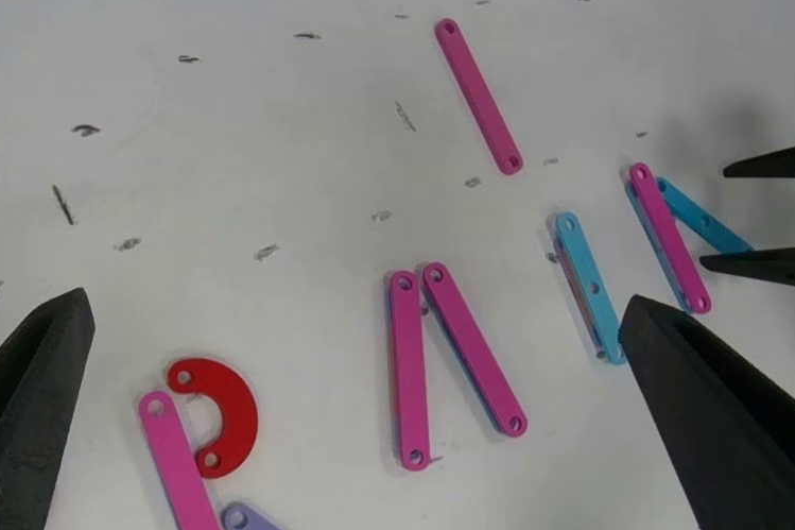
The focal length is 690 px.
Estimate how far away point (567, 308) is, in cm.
50.8
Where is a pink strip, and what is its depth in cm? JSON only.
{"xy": [199, 526], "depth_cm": 37.7}
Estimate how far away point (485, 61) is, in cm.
53.2
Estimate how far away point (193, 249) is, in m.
0.422
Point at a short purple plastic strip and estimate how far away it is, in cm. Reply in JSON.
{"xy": [246, 523], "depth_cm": 39.1}
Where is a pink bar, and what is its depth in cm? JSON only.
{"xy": [407, 308], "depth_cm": 45.0}
